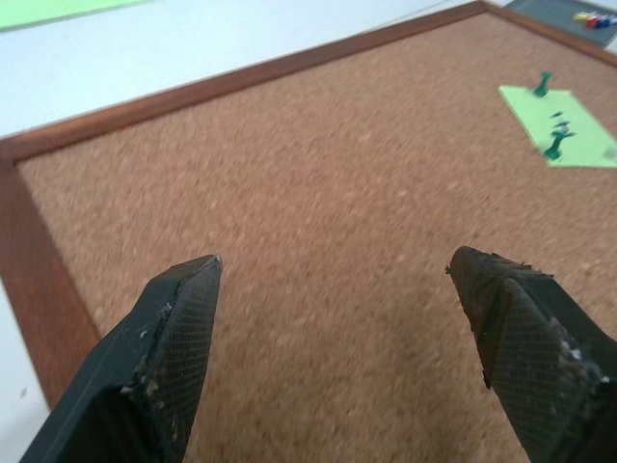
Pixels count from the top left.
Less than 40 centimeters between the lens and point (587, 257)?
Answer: Yep
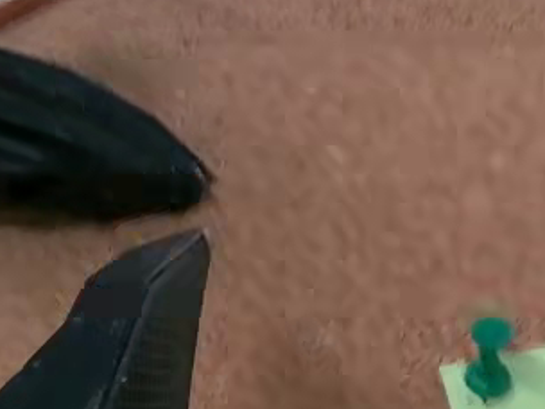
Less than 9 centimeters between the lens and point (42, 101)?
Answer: Nope
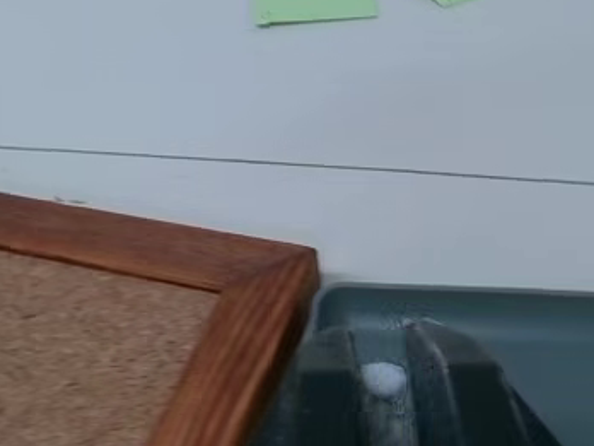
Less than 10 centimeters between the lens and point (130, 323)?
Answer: Nope
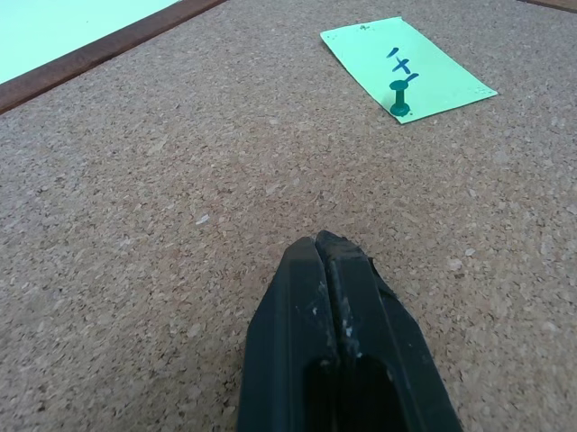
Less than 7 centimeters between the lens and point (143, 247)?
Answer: Nope
